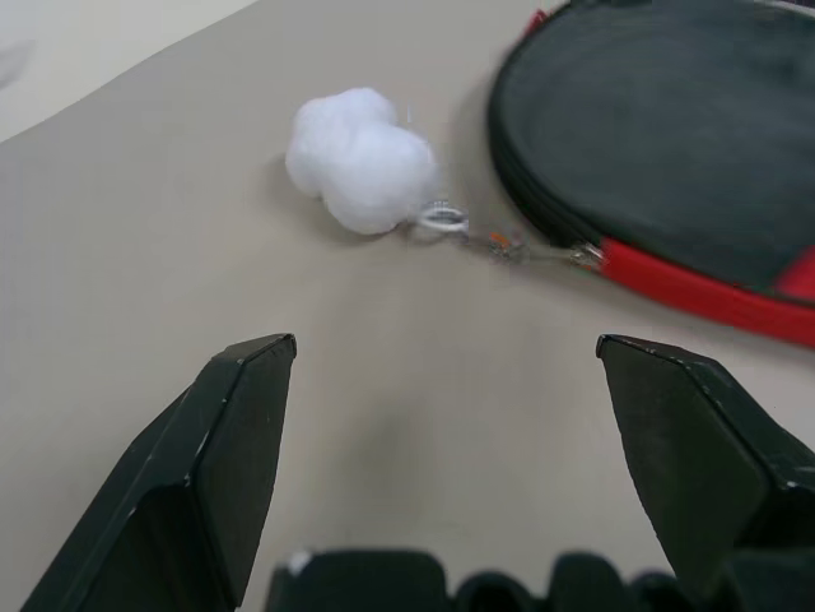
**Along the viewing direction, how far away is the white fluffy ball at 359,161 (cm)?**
17.2 centimeters

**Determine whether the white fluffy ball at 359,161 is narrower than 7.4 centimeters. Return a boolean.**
True

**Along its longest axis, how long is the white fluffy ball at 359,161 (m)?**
0.057 meters

